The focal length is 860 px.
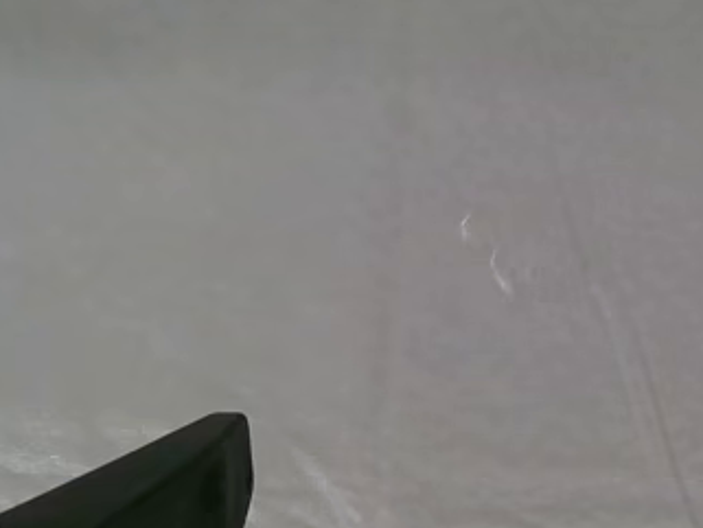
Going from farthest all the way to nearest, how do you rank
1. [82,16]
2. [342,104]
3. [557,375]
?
[82,16] > [342,104] > [557,375]

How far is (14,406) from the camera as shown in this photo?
295 mm

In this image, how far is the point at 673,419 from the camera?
9.86 inches

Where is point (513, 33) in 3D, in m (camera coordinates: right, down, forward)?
(0.051, -0.072, 0.268)

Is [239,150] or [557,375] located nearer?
[557,375]

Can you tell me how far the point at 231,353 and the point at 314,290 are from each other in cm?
3.4

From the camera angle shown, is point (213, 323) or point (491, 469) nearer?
point (491, 469)

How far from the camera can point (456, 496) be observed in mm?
263

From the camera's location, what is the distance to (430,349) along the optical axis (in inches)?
10.53

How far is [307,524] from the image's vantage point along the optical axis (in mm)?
271

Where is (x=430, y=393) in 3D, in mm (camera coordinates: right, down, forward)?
(25, 40, 267)

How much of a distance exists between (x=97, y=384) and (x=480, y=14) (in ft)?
0.56

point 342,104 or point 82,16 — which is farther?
point 82,16

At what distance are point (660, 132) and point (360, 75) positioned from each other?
96 millimetres

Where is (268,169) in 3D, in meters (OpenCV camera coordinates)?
(-0.026, -0.030, 0.283)

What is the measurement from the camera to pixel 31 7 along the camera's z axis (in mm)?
303

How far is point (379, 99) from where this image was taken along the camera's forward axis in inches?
10.89

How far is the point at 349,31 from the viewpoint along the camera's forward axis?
280 mm

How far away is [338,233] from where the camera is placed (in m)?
0.28

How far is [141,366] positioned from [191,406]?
21mm

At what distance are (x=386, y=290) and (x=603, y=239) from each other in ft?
0.23

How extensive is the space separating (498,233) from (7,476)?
0.18m

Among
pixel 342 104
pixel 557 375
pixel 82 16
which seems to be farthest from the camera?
pixel 82 16
